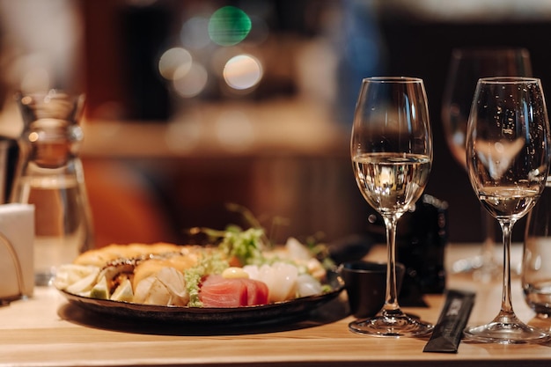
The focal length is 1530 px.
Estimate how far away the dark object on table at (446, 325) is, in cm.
138.3
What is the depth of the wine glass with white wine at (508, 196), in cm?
130.2
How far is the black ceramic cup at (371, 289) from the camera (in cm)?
141.1
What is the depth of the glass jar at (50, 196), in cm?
159.3
